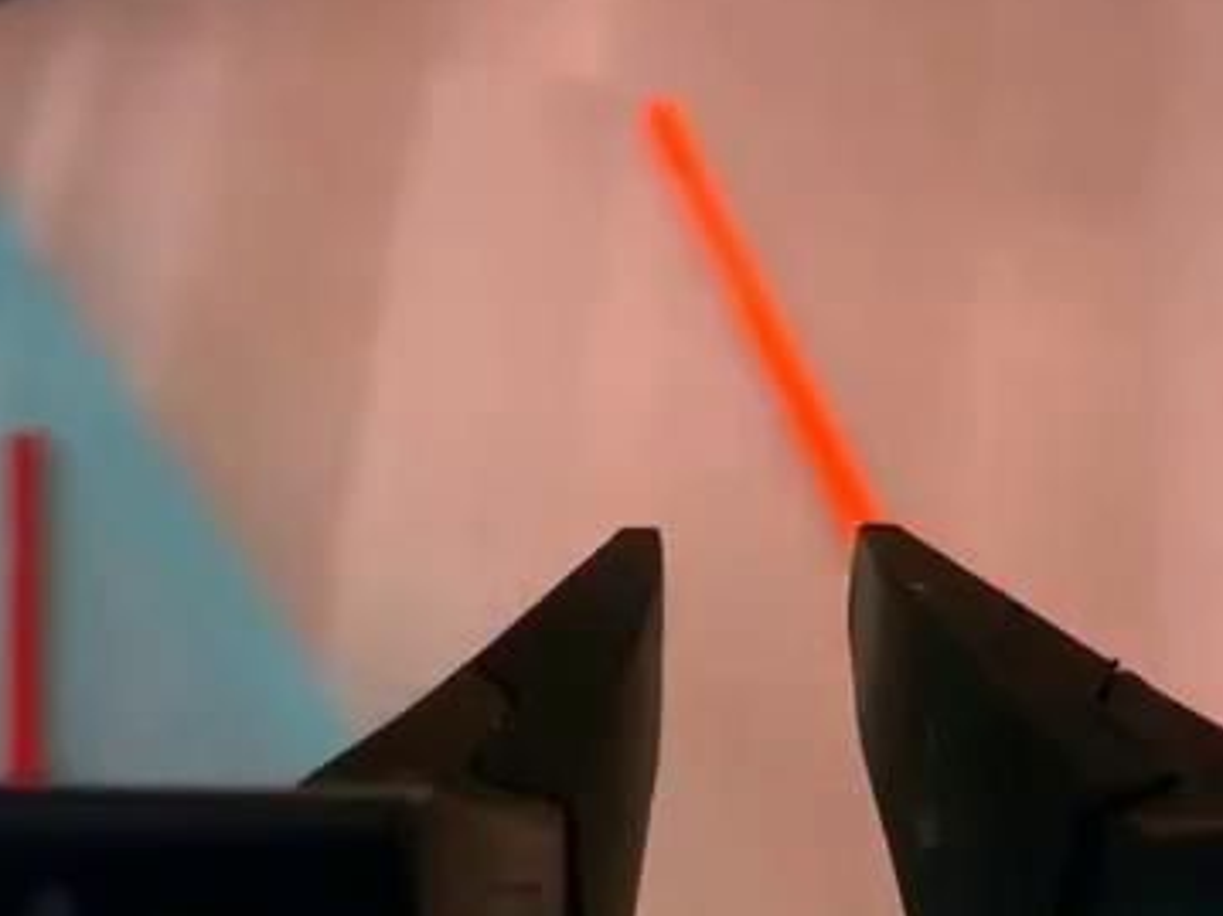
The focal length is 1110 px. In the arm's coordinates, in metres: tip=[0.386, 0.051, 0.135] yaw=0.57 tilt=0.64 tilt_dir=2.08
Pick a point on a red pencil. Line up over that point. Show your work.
Red pencil: at (25, 444)
Where the gripper would land: (678, 653)
Offset right in the image ≈ -0.149 m
Offset up in the image ≈ 0.046 m
Image right, in the arm's axes = (cos(yaw), sin(yaw)) = (cos(0.57), sin(0.57)) = (0.842, 0.540)
Image up, in the arm's axes = (-sin(yaw), cos(yaw)) = (-0.540, 0.842)
Move = offset right × image right + offset up × image up = -0.149 × (0.842, 0.540) + 0.046 × (-0.540, 0.842) = (-0.150, -0.042) m
Target = tip + move = (0.386, 0.051) + (-0.150, -0.042) = (0.236, 0.009) m
Length of the move = √((-0.150)² + (-0.042)²) = 0.156 m
Lined up to begin with (within 0.02 m)? 0.156 ≥ 0.02, so no
